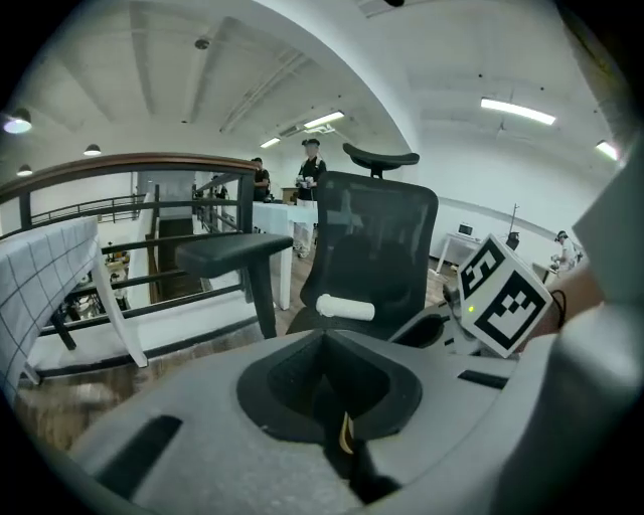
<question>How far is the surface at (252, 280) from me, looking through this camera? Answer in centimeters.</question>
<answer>26.6</answer>
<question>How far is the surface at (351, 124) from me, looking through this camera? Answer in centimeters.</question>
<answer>290.2</answer>
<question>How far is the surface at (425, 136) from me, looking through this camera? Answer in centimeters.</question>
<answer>235.0</answer>
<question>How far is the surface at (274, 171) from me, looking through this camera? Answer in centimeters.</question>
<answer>554.1</answer>
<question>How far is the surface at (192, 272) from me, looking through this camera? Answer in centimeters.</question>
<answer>12.4</answer>
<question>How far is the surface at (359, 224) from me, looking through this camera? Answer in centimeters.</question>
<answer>56.3</answer>
